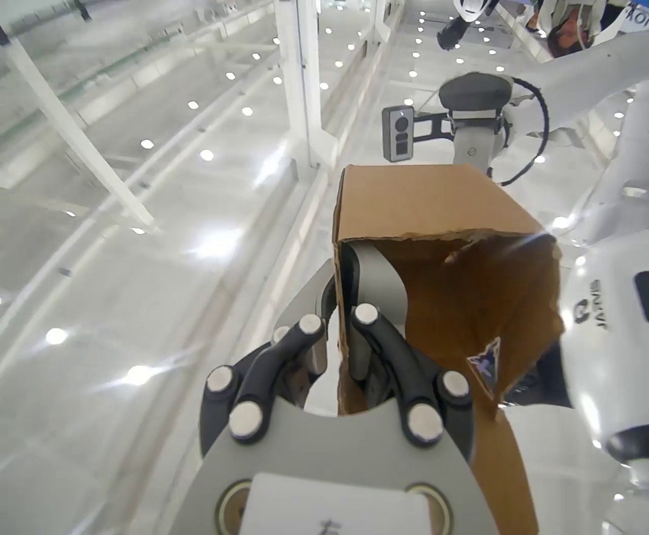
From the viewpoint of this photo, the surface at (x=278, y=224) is 4.92 m away.
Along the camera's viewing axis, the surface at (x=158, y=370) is 3.26 m out.
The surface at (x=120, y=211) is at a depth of 3.67 m.
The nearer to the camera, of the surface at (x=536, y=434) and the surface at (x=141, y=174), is the surface at (x=536, y=434).
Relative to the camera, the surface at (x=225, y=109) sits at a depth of 5.14 m.
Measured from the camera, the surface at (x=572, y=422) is 2.82 m away.
